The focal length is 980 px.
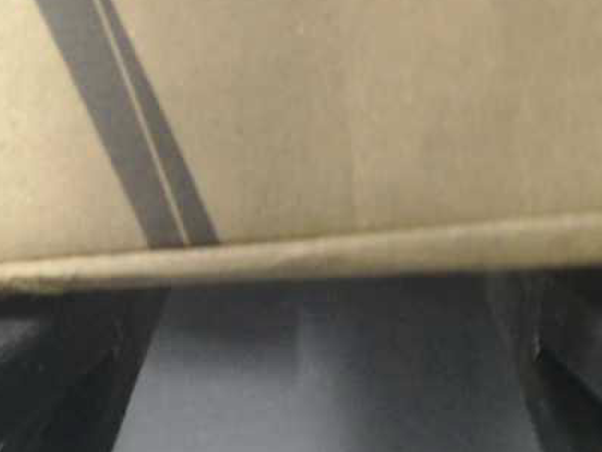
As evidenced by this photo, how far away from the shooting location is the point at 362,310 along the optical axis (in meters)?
0.180

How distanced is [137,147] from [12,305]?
0.031m

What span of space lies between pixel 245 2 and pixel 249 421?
110mm

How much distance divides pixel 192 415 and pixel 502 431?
0.057m

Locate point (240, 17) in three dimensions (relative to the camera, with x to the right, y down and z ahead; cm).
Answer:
(-0.5, -1.9, 8.9)

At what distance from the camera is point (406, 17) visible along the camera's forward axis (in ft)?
0.288

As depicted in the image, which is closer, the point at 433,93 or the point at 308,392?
the point at 433,93

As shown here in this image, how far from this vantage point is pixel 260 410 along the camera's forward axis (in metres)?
0.182

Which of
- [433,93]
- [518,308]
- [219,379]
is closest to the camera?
[433,93]

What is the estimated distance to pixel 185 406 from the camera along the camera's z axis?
0.184 m

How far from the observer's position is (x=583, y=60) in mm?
86

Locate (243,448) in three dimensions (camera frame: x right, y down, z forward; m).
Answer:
(-0.011, 0.042, 0.183)

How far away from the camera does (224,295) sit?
0.184 metres

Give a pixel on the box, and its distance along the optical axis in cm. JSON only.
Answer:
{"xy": [448, 42], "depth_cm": 8.8}

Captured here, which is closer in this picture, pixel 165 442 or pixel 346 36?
pixel 346 36

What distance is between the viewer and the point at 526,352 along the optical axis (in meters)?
0.135

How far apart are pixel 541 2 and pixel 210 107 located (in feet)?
0.103

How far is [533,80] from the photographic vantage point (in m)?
0.087
